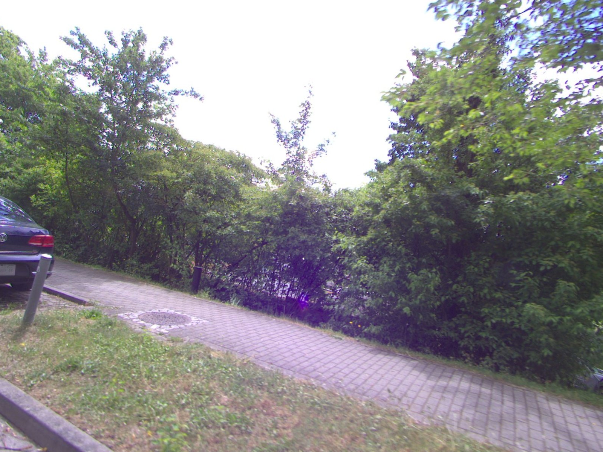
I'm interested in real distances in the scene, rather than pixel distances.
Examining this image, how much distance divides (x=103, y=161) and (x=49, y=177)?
159 inches

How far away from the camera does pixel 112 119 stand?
10823 mm

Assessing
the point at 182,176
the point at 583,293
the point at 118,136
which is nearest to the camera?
the point at 583,293

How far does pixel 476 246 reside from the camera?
766 cm

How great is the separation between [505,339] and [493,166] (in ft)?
9.19

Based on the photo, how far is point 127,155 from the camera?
1097cm

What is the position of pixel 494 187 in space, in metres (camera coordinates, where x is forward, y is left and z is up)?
(7.17, -3.66, 0.70)

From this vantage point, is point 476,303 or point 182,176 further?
point 182,176

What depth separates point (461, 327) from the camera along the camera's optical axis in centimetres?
663

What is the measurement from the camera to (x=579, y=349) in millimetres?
5275

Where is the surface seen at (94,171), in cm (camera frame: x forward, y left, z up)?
(1122, 632, 160)

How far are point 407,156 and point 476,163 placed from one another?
1482mm

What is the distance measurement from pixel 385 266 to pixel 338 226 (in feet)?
6.33

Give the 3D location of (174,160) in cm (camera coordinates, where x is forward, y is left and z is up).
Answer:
(1008, 346, 172)

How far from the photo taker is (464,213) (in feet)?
22.0

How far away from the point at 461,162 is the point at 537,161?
170 inches

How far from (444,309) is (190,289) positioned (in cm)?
541

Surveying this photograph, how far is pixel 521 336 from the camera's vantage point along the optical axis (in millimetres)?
5697

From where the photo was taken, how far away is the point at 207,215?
8.73 meters

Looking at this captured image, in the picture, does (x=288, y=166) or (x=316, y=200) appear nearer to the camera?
(x=316, y=200)

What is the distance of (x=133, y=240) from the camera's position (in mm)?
10833

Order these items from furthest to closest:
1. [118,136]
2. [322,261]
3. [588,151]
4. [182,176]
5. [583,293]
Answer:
[118,136], [182,176], [322,261], [583,293], [588,151]

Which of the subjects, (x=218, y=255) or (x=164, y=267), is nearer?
(x=164, y=267)
